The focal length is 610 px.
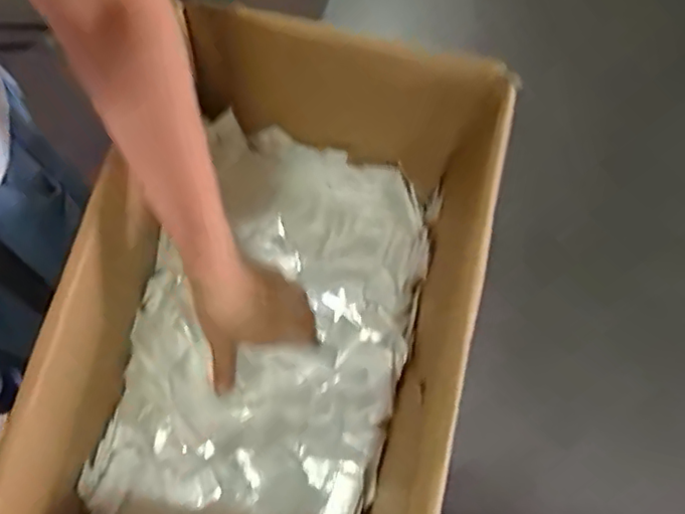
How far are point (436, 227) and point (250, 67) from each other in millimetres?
480

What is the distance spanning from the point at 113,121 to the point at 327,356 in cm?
33.1

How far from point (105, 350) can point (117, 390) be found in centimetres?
6.0

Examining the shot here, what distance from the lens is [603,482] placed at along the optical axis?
1.200 metres

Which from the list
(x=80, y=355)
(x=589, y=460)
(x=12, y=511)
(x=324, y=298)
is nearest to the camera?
(x=12, y=511)

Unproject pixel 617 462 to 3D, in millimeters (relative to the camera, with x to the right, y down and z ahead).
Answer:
(527, 405, 1240)

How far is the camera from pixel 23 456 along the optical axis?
417mm

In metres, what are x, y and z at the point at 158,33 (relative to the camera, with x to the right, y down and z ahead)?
(-0.115, -0.136, 0.384)

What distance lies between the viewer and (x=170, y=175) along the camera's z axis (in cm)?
43.0

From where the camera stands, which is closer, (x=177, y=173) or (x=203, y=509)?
(x=177, y=173)

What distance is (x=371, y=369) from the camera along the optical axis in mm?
648

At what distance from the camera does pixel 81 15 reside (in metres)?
0.377

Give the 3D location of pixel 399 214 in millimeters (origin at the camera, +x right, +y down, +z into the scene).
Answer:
(61, -45, 724)

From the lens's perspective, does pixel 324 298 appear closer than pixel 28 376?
No

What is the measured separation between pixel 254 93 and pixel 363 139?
20.2 centimetres

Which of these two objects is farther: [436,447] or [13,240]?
[13,240]

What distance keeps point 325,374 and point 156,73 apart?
0.351 metres

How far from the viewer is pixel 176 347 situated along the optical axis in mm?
616

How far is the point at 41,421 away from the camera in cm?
44.0

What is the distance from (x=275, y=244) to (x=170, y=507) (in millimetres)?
296

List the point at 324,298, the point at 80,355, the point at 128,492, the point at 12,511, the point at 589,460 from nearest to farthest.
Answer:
the point at 12,511, the point at 80,355, the point at 128,492, the point at 324,298, the point at 589,460

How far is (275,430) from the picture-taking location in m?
0.630

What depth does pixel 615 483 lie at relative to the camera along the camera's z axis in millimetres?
1195
